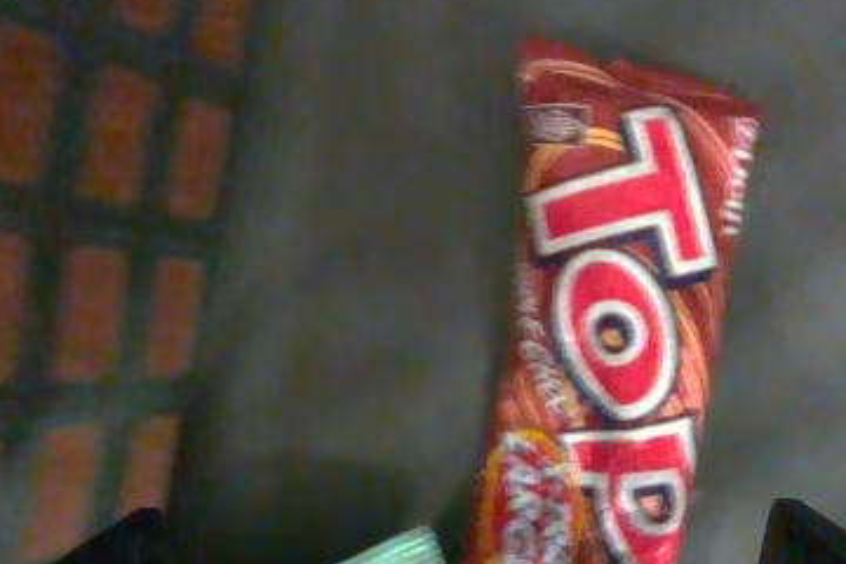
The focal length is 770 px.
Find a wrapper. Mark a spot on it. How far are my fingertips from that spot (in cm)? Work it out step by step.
Where the fingertips would meet: pixel (465, 547), depth ≈ 9.5 cm
Wrapper: pixel (640, 135), depth ≈ 15.2 cm
Ahead = object depth - fingertip depth = 15.2 - 9.5 = 5.7 cm
Right of the fingertips ≈ 3.4 cm
Down from the fingertips ≈ -6.2 cm
Distance = √(ahead² + right² + down²) = √(5.7² + 3.4² + (-6.2)²) = 9.1 cm
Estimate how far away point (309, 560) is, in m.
0.200
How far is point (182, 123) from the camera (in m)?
0.172
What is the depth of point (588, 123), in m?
0.154
